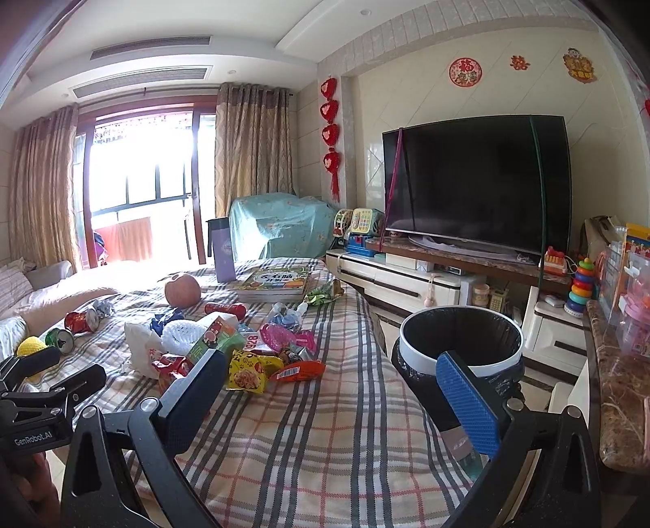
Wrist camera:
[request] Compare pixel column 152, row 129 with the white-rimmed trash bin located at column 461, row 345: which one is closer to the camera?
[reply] the white-rimmed trash bin located at column 461, row 345
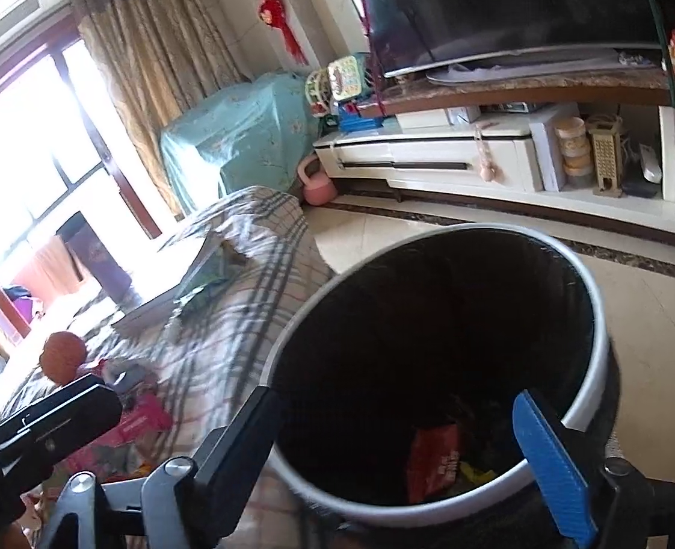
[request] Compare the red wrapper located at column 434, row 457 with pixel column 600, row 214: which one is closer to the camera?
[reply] the red wrapper located at column 434, row 457
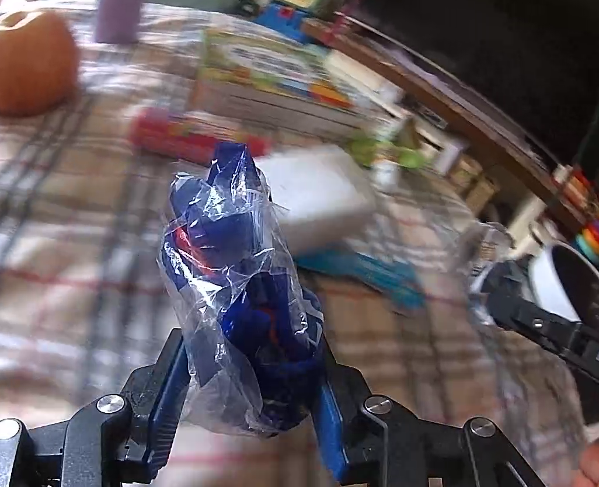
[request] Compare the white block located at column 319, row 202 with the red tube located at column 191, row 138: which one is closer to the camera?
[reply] the white block
